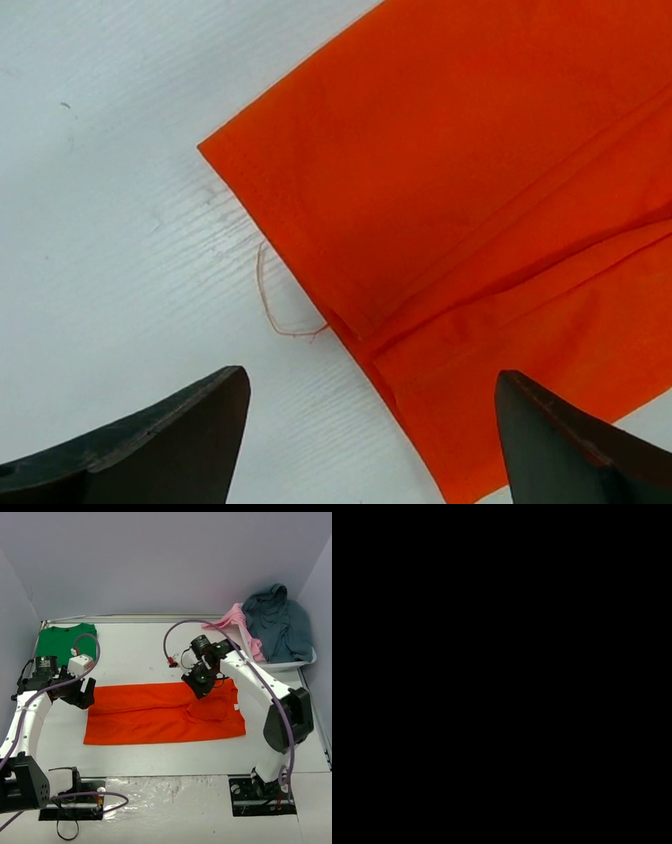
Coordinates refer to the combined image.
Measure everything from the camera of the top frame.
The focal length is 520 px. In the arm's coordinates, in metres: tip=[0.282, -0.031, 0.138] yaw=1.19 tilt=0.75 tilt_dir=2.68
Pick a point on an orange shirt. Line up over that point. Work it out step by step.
Orange shirt: pixel (542, 193)
Going straight down, the gripper lands at: (363, 324)
Offset right in the picture ≈ 0.090 m
Offset up in the picture ≈ 0.066 m
Picture right, in the arm's axes = (cos(yaw), sin(yaw)) = (cos(1.19), sin(1.19)) = (0.372, 0.928)
Picture up, in the arm's axes = (-sin(yaw), cos(yaw)) = (-0.928, 0.372)
Move = offset right × picture right + offset up × picture up = 0.090 × (0.372, 0.928) + 0.066 × (-0.928, 0.372) = (-0.028, 0.108) m
New position = tip + move = (0.282, -0.031) + (-0.028, 0.108) = (0.254, 0.077) m
Distance to move = √((-0.028)² + 0.108²) = 0.112 m
Already lined up (within 0.02 m)? 0.112 ≥ 0.02, so no
